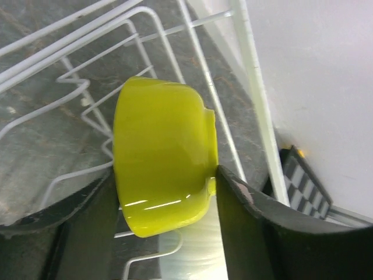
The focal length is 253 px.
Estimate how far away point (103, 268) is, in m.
0.11
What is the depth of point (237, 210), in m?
0.10
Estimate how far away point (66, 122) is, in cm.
20.6
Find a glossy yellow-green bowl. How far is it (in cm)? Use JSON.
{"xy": [164, 140], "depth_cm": 12.7}
